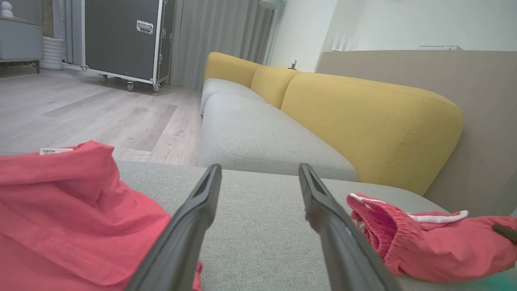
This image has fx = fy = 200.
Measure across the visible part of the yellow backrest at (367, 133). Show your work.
Actual size ≈ 42.6 cm
Edge pixels: (358, 177), (379, 82)
Apparent size = √((379 − 358)² + (177 − 82)²) = 97 px
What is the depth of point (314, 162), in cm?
69.6
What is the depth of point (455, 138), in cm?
71.2
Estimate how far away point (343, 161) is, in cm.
79.5
